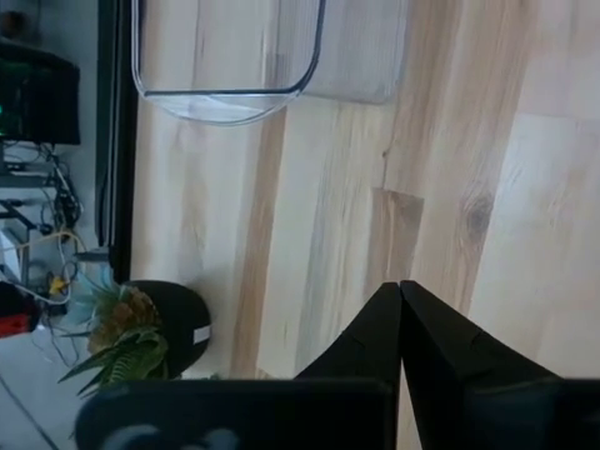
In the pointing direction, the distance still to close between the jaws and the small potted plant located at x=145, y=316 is 19.7 cm.
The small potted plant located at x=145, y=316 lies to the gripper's left.
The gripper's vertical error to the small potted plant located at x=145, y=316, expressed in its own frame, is 13.0 cm down.
